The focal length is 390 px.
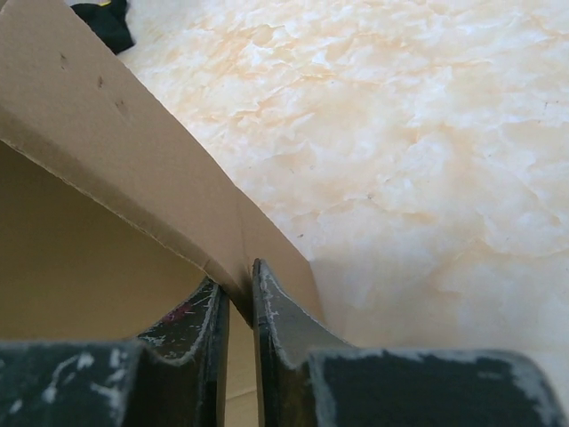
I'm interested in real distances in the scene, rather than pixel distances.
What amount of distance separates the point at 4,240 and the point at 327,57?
26.1cm

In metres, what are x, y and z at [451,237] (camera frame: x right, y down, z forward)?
(0.082, 0.012, 0.197)

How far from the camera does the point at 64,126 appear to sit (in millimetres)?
80

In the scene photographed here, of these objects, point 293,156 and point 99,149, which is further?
point 293,156

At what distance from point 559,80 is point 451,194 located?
0.08 m

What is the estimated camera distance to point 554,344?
6.21 inches

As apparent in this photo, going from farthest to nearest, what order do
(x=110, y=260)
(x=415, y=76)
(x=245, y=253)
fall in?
(x=415, y=76)
(x=110, y=260)
(x=245, y=253)

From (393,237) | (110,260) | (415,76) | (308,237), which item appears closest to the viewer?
(110,260)

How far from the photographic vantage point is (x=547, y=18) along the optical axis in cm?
23.7

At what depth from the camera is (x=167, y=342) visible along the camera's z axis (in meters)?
0.07

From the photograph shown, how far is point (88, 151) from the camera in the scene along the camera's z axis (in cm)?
8.4

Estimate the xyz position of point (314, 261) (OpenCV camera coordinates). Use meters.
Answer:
(0.017, 0.028, 0.224)

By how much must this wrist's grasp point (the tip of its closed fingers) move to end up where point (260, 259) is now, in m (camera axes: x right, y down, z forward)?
(0.007, -0.004, 0.001)

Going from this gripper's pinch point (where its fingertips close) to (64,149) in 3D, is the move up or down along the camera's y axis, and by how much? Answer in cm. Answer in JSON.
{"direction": "up", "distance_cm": 3.5}

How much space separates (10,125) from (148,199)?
0.03 metres

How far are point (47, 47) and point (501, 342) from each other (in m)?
0.19

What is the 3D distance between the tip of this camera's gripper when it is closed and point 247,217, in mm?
28

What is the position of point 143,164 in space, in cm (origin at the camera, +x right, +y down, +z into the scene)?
(-3.9, -1.4, 10.4)

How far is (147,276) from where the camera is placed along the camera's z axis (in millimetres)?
189

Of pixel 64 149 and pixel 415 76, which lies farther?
pixel 415 76

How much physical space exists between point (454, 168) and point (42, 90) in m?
0.20

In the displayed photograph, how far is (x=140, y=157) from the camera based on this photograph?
0.10 meters

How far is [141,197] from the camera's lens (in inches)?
3.66

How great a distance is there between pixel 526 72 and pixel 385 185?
99 mm

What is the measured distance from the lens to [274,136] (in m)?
0.29

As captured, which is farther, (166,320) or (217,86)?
(217,86)

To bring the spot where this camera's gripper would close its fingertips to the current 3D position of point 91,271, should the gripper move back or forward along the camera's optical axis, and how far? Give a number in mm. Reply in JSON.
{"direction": "forward", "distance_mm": 32}
